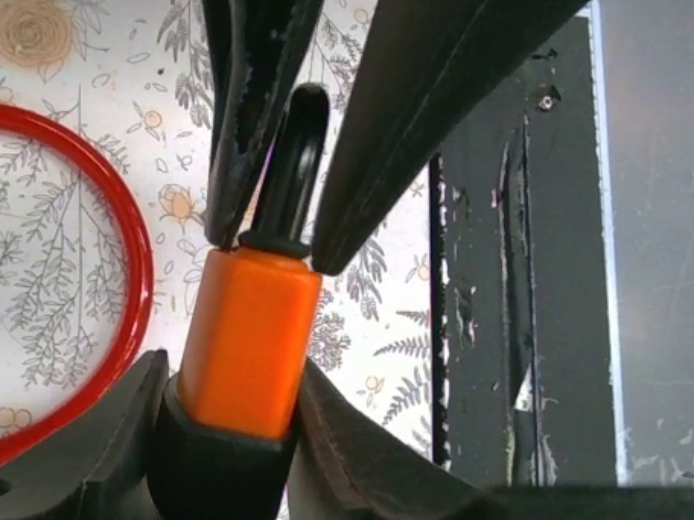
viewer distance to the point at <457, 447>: 38.8 centimetres.
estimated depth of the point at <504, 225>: 42.6 centimetres.
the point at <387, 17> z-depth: 12.2 centimetres.
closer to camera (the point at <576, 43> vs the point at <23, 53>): The point at <23, 53>.
